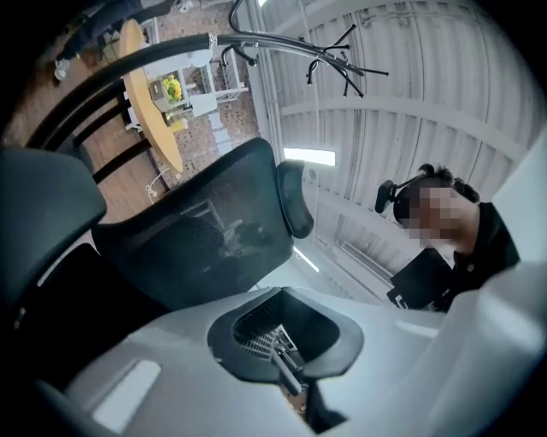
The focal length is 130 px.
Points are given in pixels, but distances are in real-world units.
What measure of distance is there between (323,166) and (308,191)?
574mm

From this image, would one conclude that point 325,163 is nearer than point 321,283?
Yes

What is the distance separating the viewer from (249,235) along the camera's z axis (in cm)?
40.3

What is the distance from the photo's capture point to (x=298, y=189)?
19.55 inches

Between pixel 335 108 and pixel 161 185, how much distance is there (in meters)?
2.89

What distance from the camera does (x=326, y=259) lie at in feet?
9.85

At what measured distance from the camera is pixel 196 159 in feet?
6.51

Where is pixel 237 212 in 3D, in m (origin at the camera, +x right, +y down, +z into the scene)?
(-0.107, -0.022, 0.348)

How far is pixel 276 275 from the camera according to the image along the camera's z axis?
149.36 inches

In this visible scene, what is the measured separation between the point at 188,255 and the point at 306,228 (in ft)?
1.46

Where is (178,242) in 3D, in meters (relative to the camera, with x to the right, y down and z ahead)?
(-0.215, 0.050, 0.243)

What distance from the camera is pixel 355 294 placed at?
2.64 metres

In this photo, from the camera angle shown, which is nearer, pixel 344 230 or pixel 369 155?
pixel 369 155

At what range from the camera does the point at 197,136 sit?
71.87 inches

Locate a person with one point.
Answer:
[466, 248]

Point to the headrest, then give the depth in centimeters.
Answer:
(296, 201), 50.8 centimeters

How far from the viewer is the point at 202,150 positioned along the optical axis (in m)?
1.99

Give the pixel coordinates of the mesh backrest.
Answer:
(205, 230)

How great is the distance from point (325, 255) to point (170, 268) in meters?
3.20

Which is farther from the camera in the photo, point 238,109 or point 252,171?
point 238,109
